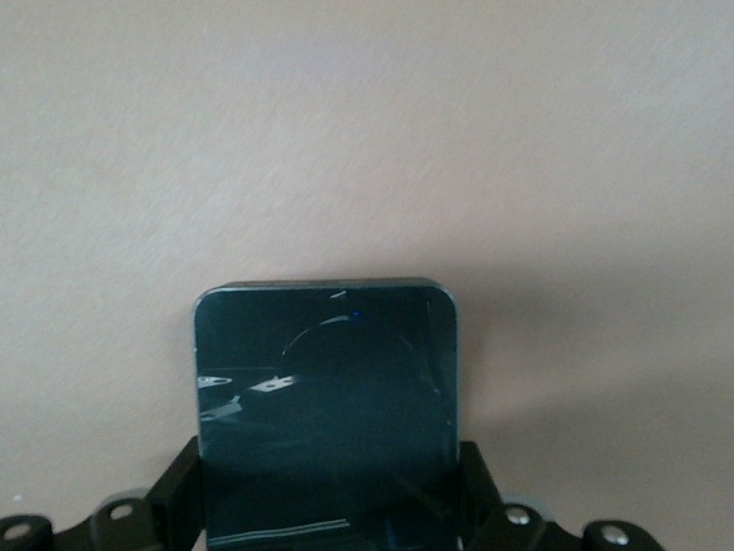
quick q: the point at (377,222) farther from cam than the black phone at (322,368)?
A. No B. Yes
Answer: B.
